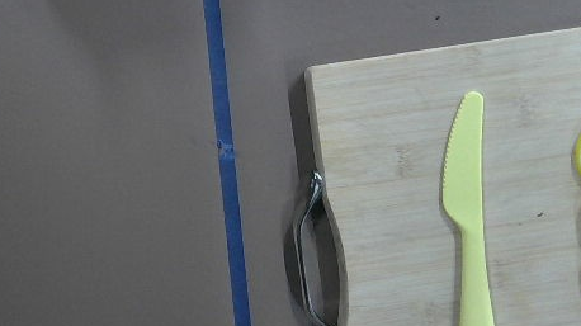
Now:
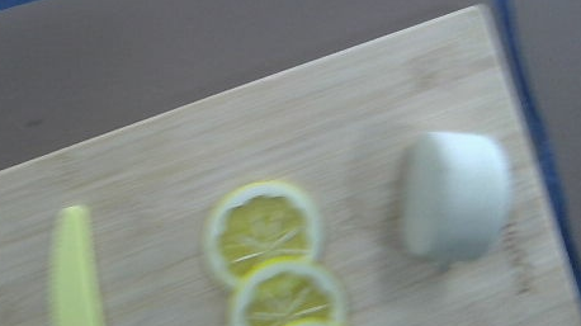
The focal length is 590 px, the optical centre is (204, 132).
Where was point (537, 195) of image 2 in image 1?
out of view
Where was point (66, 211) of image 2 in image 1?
[467, 94]
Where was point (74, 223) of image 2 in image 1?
[471, 106]
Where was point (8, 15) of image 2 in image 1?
out of view
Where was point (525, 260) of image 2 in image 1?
out of view
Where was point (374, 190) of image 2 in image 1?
out of view
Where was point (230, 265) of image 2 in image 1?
out of view
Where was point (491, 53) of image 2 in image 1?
out of view
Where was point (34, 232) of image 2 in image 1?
[439, 106]
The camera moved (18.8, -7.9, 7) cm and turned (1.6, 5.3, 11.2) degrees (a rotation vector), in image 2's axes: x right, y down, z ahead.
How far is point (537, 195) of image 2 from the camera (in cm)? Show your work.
Match in image 1: out of view, so can't triangulate
Depth by eye ≈ 31.7 cm
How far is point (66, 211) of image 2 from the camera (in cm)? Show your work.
Match in image 1: (467, 94)
Lens distortion: small
Corrected for the turn = (467, 94) rotated by (-1.6, -5.3, -11.2) degrees = (394, 68)
Parallax in x = 394 - 66 = 328 px
Pixels from centre = 394 - 204 = 190 px
Depth = (focal length × move right - pixels from centre × move ahead) / parallax = (590 × 18.8 - 190 × 7) / 328 = (11092 - 1330) / 328 = 9762 / 328 = 29.8 cm
